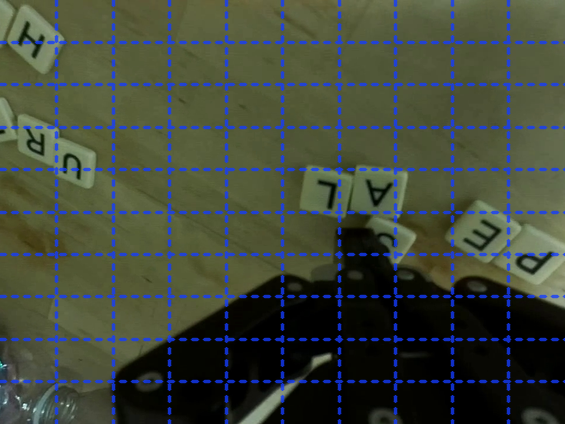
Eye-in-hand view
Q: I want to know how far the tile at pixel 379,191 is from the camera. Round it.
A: The camera sees the tile at pixel 379,191 at a depth of 16 centimeters.
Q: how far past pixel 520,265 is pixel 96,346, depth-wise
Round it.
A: In this image, pixel 96,346 is behind pixel 520,265 by roughly 9 centimeters.
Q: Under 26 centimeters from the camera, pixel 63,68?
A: yes
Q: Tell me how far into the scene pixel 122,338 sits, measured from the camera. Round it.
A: Pixel 122,338 lies at roughly 25 centimeters from the camera.
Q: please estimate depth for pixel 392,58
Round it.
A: The distance from the camera to pixel 392,58 is 14 centimeters.
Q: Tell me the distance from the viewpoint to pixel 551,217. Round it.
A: In this image, the depth of pixel 551,217 is roughly 15 centimeters.
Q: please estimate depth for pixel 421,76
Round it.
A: The range from the camera to pixel 421,76 is 14 centimeters.
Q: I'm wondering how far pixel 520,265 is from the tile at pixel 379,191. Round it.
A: The distance from the tile at pixel 379,191 to pixel 520,265 is 6 centimeters.
